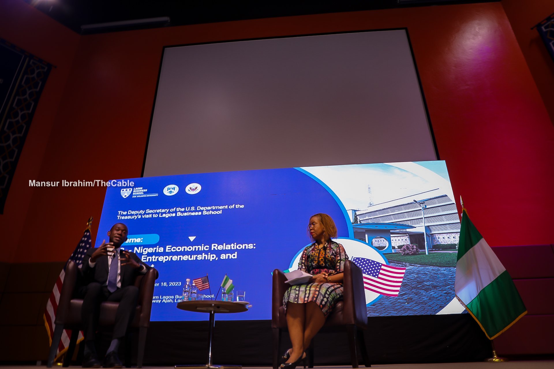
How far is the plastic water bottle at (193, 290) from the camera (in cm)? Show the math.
Edges: (193, 283), (192, 300)
Real size ≈ 14.9 cm
Size in pixels = √((193 − 192)² + (300 − 283)²) = 17 px
Focal length ≈ 370 px
Depth = focal length × real size / size in pixels = 370 × 14.9 / 17 = 324.3 cm
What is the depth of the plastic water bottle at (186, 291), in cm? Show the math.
Edges: (187, 278), (185, 301)
Real size ≈ 20.2 cm
Size in pixels = √((187 − 185)² + (301 − 278)²) = 23 px
Depth = focal length × real size / size in pixels = 370 × 20.2 / 23 = 325.0 cm
